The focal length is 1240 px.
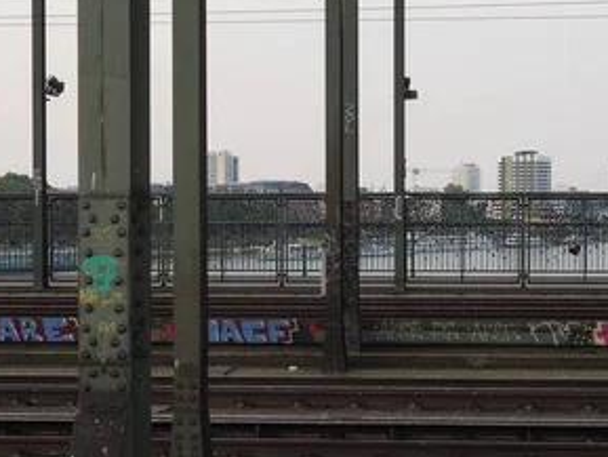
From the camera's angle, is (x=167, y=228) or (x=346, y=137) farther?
(x=167, y=228)

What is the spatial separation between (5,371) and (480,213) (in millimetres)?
11457

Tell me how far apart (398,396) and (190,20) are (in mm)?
6536

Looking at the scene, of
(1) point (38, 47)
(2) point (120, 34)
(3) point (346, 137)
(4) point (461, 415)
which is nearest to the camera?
(2) point (120, 34)

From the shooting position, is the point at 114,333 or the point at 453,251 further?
the point at 453,251

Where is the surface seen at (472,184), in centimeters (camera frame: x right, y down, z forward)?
(941, -247, 6896)

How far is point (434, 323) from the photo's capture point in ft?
65.2

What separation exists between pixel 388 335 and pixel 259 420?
7.12 m

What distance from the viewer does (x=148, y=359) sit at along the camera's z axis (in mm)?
8493

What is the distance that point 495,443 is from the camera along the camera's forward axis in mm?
12063

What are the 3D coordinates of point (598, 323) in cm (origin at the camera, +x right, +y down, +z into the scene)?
(471, 152, 1964)

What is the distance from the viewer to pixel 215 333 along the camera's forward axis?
20.6 m

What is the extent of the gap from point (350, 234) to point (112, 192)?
9933 millimetres

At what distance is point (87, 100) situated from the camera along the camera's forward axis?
320 inches

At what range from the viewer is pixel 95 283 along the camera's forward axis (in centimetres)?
828

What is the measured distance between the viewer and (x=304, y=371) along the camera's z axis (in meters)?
18.0

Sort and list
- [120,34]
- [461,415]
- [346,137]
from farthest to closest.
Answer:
[346,137], [461,415], [120,34]

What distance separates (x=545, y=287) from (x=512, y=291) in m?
1.38

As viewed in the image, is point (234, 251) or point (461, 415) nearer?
point (461, 415)

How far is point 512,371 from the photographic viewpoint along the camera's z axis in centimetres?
1829

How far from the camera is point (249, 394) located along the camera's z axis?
1490 centimetres

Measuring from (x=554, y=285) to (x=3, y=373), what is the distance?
12466mm

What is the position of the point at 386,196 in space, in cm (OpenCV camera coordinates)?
(179, -69, 2697)
